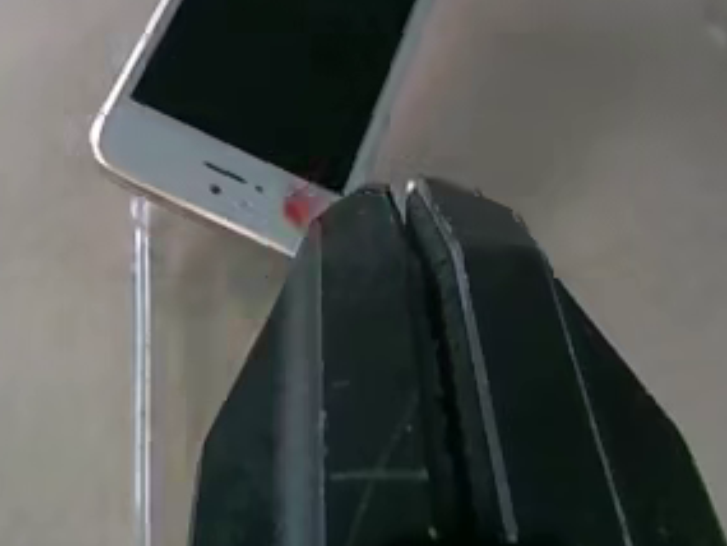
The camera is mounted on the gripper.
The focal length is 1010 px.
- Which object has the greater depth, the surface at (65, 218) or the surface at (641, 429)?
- the surface at (65, 218)
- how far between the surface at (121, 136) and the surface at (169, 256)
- 2.7cm
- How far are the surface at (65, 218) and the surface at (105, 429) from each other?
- 4.7cm
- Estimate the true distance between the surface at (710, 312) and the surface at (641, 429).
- 16.5cm
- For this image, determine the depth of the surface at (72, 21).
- 23.4cm
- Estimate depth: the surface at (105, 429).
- 17.9cm
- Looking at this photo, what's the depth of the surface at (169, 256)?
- 20.0cm
